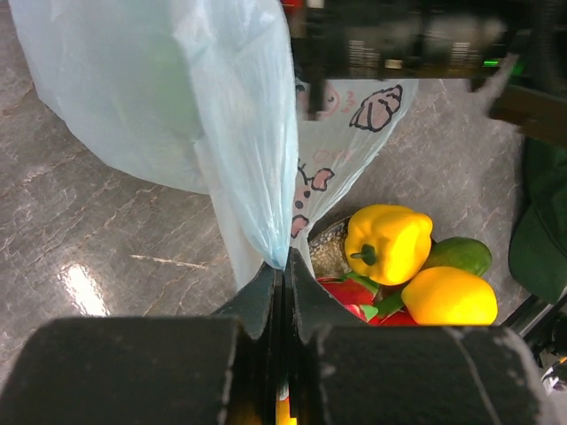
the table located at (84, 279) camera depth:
0.28 metres.
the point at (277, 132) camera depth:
0.13 metres.
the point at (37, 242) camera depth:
0.27 metres.
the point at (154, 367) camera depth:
0.03 metres.
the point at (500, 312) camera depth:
0.51 metres.
